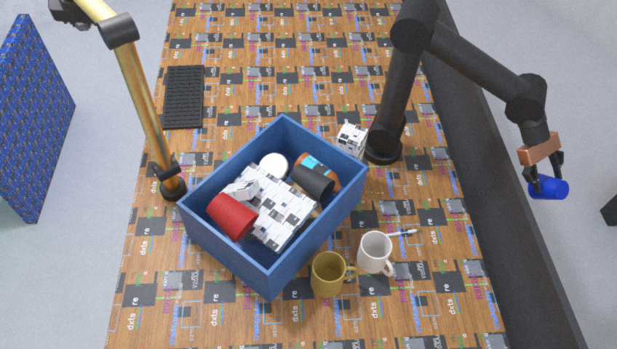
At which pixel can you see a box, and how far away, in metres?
[243,190], 1.131 metres

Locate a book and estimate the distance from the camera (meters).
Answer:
[276, 208], 1.169 meters

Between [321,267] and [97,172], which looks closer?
[321,267]

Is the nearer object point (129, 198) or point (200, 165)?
point (200, 165)

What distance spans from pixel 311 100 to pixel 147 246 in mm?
726

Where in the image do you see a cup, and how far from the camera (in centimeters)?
(549,188), 127.7 centimeters

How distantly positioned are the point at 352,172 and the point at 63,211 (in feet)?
5.42

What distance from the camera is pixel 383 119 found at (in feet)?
4.30

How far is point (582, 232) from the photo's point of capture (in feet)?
7.52

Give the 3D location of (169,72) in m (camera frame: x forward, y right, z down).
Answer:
(1.622, -0.490, -0.362)

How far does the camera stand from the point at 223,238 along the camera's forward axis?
107.1 cm

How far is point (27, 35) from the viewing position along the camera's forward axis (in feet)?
7.04

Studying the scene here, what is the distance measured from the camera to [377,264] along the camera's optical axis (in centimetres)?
117.2

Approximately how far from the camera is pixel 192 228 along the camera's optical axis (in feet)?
3.86

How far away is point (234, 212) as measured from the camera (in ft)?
3.54

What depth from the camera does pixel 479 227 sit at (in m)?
1.48

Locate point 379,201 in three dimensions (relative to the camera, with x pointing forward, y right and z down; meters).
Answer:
(1.355, 0.210, 0.078)

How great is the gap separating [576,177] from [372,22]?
1.50 m

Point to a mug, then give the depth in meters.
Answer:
(376,249), 1.254 meters

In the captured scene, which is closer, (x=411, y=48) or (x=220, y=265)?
(x=411, y=48)

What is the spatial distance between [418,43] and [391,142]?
0.35 m
